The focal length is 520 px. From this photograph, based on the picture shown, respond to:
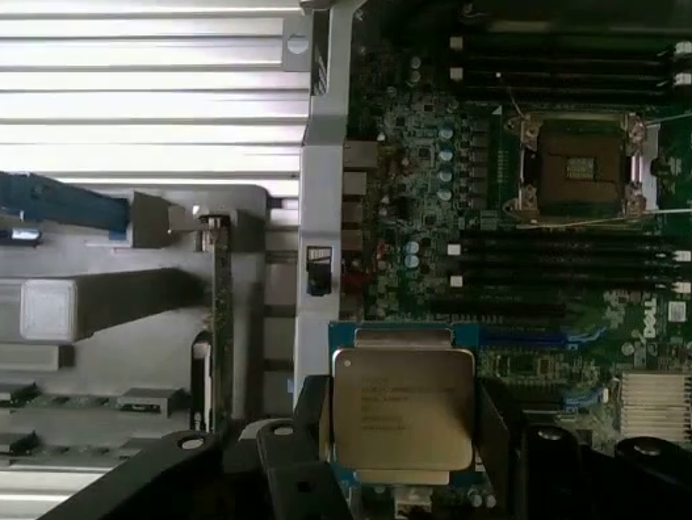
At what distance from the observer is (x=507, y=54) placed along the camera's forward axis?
0.346 meters

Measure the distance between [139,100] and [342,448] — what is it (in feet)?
1.090

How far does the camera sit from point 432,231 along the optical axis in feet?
1.160

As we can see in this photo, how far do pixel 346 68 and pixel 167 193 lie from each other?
0.211 metres

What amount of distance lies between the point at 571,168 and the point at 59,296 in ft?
1.033

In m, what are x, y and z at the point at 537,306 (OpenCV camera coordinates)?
(0.130, 0.032, 0.348)

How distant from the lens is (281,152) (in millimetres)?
377

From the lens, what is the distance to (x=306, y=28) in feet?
0.725

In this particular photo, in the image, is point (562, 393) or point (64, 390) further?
point (64, 390)

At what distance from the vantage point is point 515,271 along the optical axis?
0.349m

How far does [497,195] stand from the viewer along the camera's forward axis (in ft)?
1.150

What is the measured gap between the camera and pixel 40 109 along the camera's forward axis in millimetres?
389

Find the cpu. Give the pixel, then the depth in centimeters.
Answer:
[405, 407], 13.9 centimeters

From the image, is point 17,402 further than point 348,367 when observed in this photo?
Yes

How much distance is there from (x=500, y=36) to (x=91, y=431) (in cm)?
40.2

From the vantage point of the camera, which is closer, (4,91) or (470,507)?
(470,507)

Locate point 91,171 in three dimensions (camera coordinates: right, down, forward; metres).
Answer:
(-0.190, -0.066, 0.387)

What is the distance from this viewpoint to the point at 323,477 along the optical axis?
8.5 cm
